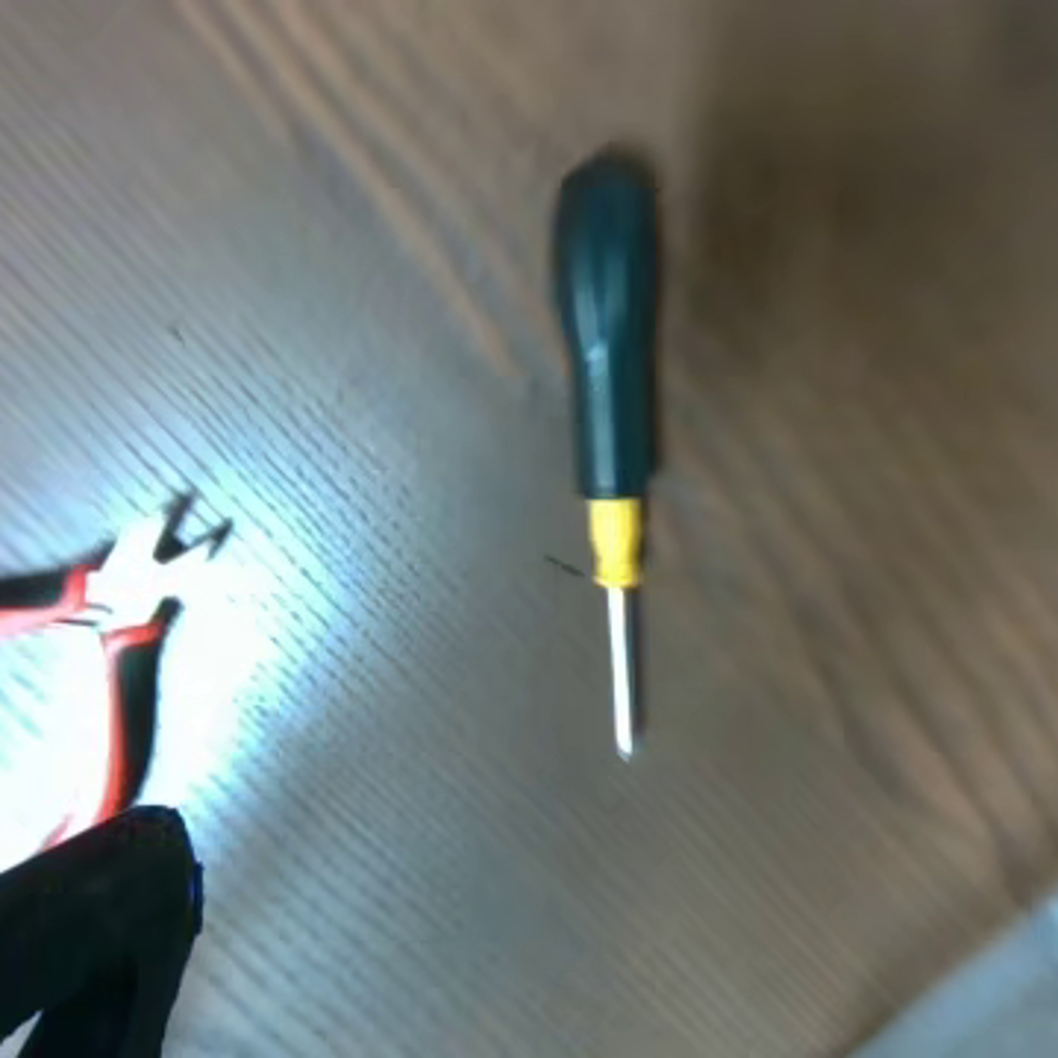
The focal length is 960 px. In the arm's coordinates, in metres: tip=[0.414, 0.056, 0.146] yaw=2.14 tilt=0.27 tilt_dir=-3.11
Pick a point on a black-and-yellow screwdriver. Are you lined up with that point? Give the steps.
Black-and-yellow screwdriver: pixel (606, 236)
Spot straight below the gripper: (573, 522)
Gap right in the picture: about 0.008 m
Gap up in the picture: about 0.071 m
Picture right, in the arm's axes = (cos(yaw), sin(yaw)) = (cos(2.14), sin(2.14)) = (-0.539, 0.842)
Picture up, in the arm's axes = (-sin(yaw), cos(yaw)) = (-0.842, -0.539)
Move = gap right * picture right + gap up * picture up = 0.008 * (-0.539, 0.842) + 0.071 * (-0.842, -0.539) = (-0.064, -0.032) m
New position = tip + move = (0.414, 0.056) + (-0.064, -0.032) = (0.350, 0.024) m
Length of the move = sqrt((-0.064)^2 + (-0.032)^2) = 0.072 m
Lined up (within 0.02 m)? 0.072 >= 0.02, so no
